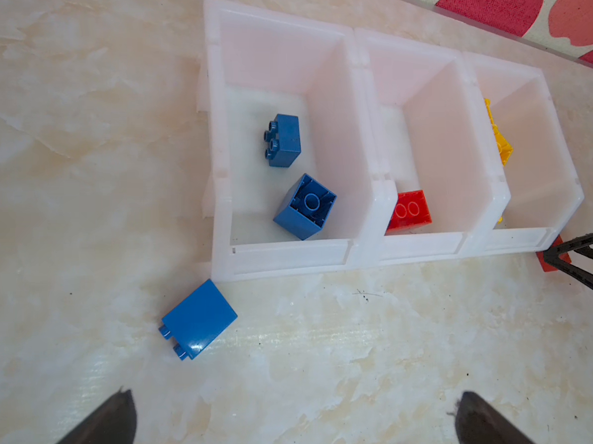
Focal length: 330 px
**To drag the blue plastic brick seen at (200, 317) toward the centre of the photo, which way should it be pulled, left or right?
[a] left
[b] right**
b

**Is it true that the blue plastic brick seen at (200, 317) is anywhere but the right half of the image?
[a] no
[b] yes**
b

